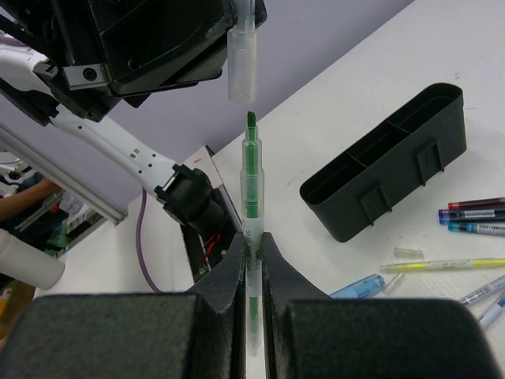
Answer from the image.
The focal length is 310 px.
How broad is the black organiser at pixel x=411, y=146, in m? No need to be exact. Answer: 0.10 m
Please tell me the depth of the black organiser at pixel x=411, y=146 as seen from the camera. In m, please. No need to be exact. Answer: 0.39 m
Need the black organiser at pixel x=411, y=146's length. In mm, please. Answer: 226 mm
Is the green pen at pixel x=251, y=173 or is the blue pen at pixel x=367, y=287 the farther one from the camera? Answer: The blue pen
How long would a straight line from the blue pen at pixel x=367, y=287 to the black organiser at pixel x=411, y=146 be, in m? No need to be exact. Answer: 0.19 m
